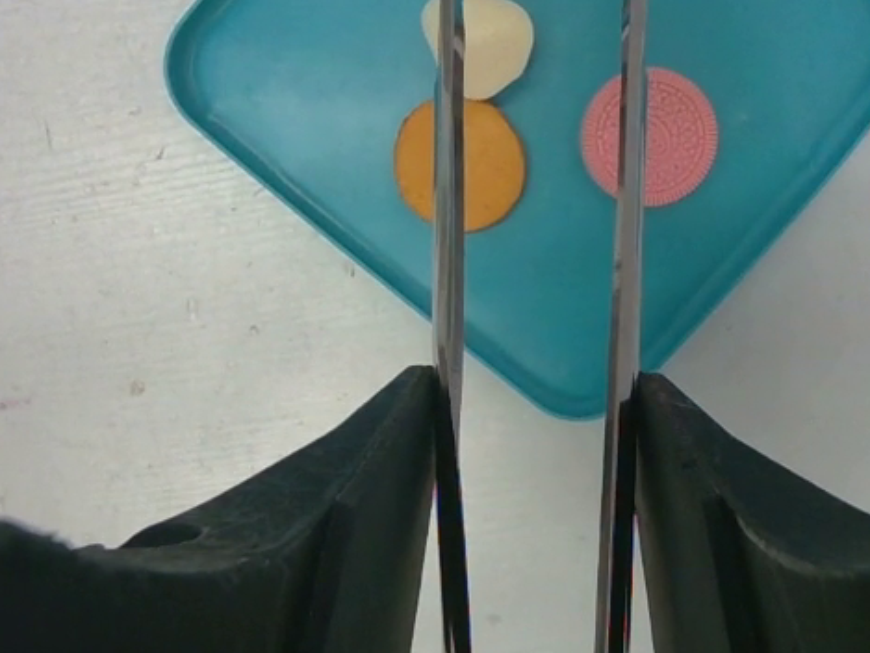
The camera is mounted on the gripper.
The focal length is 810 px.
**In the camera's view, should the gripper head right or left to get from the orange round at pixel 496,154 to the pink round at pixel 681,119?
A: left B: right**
B

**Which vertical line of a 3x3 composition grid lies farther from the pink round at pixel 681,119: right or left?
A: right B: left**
B

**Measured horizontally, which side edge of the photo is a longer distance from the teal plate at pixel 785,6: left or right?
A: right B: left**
B

